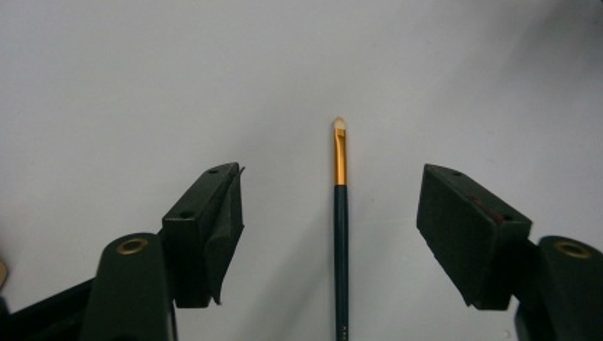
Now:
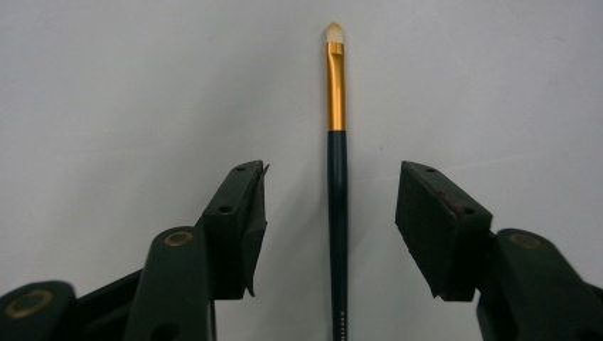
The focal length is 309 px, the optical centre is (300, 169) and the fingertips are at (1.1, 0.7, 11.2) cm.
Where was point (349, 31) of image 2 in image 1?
[349, 122]
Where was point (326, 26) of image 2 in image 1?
[334, 119]
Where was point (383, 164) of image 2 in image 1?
[374, 211]
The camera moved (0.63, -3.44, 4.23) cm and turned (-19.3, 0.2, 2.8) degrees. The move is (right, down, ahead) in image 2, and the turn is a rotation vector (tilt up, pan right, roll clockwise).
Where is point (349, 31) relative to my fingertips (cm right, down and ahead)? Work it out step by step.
In image 1: (349, 122)
Lens distortion: small
Corrected for the turn = (349, 122) rotated by (19.3, -0.2, -2.8) degrees = (348, 2)
Parallax in y = 2 − 31 = -29 px
Pixels from centre = 2 − 169 = -167 px
Depth = (focal length × move down − pixels from centre × move ahead) ÷ parallax = (309 × (-3.44) − (-167) × 4.23) ÷ (-29) = (-1062.96 − (-706.41)) ÷ (-29) = -356.55 ÷ (-29) = 12.3 cm
Right of the camera = (x − centre x) × depth ÷ focal length = (349 − 300) × 12.3 ÷ 309 = 2.0 cm
Down from the camera = (y − centre y) × depth ÷ focal length = (31 − 169) × 12.3 ÷ 309 = -5.5 cm
From the fingertips = (right, down, depth) − fingertips = (2.0, -5.5, 12.3) − (1.1, 0.7, 11.2) = (0.9, -6.2, 1.1) cm
Between the fingers? no
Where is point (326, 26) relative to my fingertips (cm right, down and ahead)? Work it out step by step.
In image 1: (334, 119)
Lens distortion: small
Corrected for the turn = (334, 119) rotated by (19.3, -0.2, -2.8) degrees = (331, -1)
Parallax in y = -1 − 26 = -27 px
Pixels from centre = -1 − 169 = -170 px
Depth = (focal length × move down − pixels from centre × move ahead) ÷ parallax = (309 × (-3.44) − (-170) × 4.23) ÷ (-27) = (-1062.96 − (-719.1)) ÷ (-27) = -343.86 ÷ (-27) = 12.7 cm
Right of the camera = (x − centre x) × depth ÷ focal length = (326 − 300) × 12.7 ÷ 309 = 1.1 cm
Down from the camera = (y − centre y) × depth ÷ focal length = (26 − 169) × 12.7 ÷ 309 = -5.9 cm
From the fingertips = (right, down, depth) − fingertips = (1.1, -5.9, 12.7) − (1.1, 0.7, 11.2) = (0.0, -6.6, 1.5) cm
Between the fingers? no
